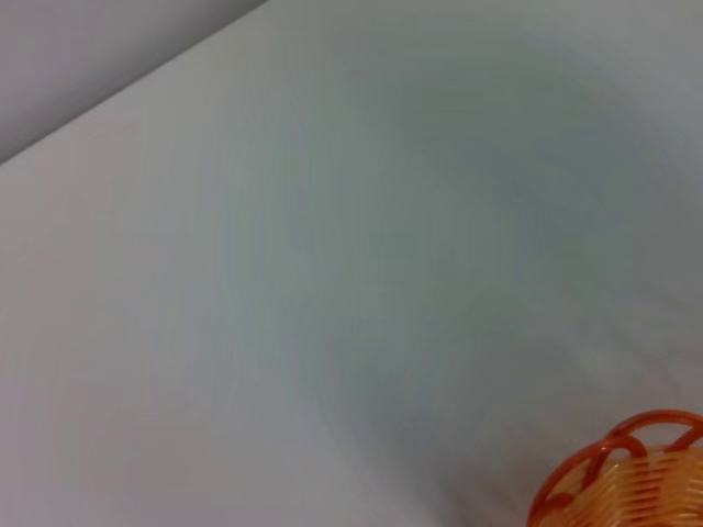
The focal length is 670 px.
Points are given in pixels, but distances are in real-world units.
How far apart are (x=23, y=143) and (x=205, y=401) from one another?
140mm

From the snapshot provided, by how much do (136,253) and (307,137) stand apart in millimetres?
82

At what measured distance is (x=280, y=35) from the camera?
0.30 m

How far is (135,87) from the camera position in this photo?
28.5 centimetres

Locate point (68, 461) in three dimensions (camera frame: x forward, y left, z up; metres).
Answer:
(0.225, 0.092, -0.065)

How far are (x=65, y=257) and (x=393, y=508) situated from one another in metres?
0.15

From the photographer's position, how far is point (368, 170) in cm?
26.8

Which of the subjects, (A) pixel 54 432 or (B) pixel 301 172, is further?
(B) pixel 301 172

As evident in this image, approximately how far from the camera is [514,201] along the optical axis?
0.26 m

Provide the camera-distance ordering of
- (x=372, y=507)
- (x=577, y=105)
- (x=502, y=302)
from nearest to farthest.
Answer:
(x=372, y=507) → (x=502, y=302) → (x=577, y=105)

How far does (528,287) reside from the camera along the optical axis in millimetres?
247

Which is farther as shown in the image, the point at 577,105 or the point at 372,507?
the point at 577,105

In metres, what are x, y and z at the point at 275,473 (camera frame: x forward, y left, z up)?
(0.222, 0.023, -0.069)

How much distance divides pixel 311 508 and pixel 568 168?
6.36 inches

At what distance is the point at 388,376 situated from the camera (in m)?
0.23

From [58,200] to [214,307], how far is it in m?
0.08

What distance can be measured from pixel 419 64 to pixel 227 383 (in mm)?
157

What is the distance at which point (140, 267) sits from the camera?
252 mm

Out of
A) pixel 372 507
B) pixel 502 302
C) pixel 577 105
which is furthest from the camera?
pixel 577 105

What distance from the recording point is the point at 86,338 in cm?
24.2

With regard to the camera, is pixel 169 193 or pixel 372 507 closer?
pixel 372 507

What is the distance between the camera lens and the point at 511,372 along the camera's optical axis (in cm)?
23.5

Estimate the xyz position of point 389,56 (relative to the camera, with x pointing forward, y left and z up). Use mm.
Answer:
(290, -20, 91)
